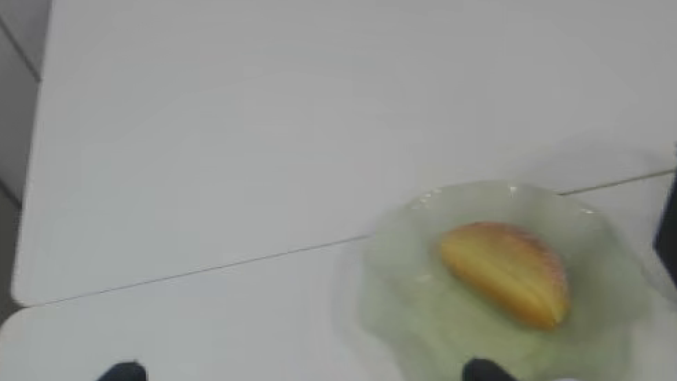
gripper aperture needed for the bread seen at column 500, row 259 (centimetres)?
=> 6cm.
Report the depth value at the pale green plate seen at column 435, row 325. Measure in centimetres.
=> 58cm.
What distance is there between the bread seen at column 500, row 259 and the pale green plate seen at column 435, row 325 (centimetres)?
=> 8cm.
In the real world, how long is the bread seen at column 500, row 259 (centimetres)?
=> 11cm.
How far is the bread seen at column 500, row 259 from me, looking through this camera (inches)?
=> 21in.
